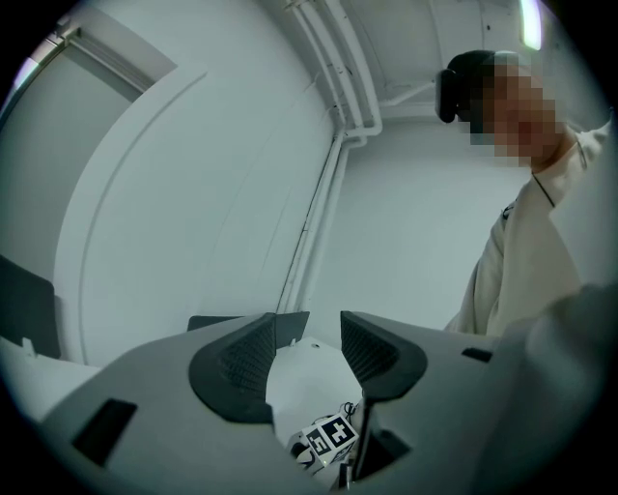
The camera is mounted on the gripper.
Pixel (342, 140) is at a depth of 1.31 meters.
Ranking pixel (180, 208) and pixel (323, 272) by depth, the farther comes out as pixel (323, 272).
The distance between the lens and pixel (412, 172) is 1.12 meters.
